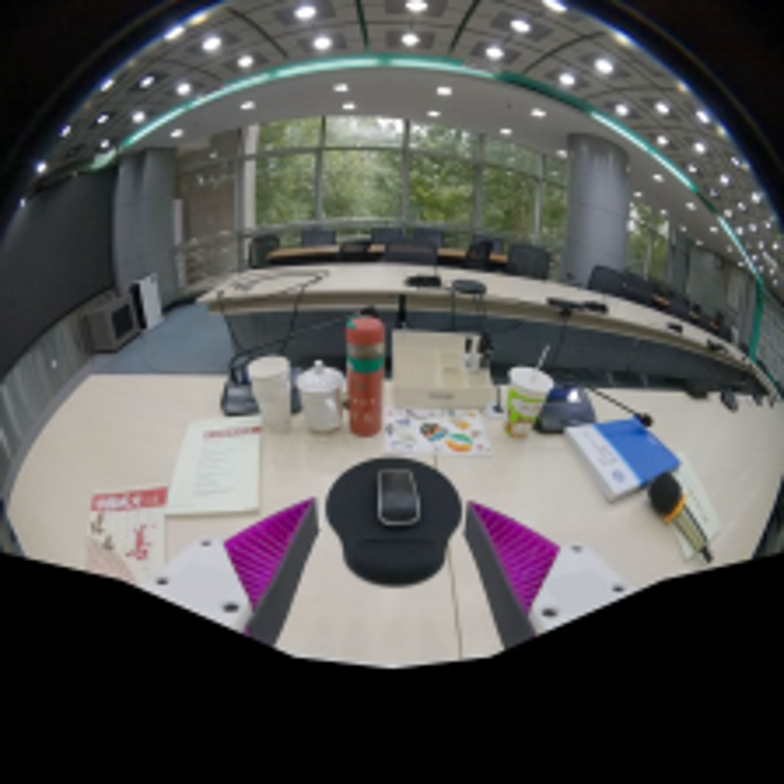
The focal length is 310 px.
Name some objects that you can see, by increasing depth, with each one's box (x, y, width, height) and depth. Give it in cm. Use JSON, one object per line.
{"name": "black mouse pad", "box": [326, 458, 136, 126], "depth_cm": 36.8}
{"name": "white notebook", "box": [168, 416, 94, 98], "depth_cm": 49.2}
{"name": "red thermos bottle", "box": [346, 315, 39, 123], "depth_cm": 49.5}
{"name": "blue book", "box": [564, 416, 115, 84], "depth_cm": 50.6}
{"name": "white lidded mug", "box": [248, 357, 42, 77], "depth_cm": 50.9}
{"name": "green white drink cup", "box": [504, 368, 49, 70], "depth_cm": 52.7}
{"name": "white lidded mug", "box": [298, 360, 45, 70], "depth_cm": 53.5}
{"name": "white paper cup", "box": [256, 385, 34, 49], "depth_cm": 55.0}
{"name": "colorful sticker sheet", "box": [385, 410, 105, 45], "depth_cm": 61.4}
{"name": "beige box", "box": [392, 329, 102, 81], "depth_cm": 70.5}

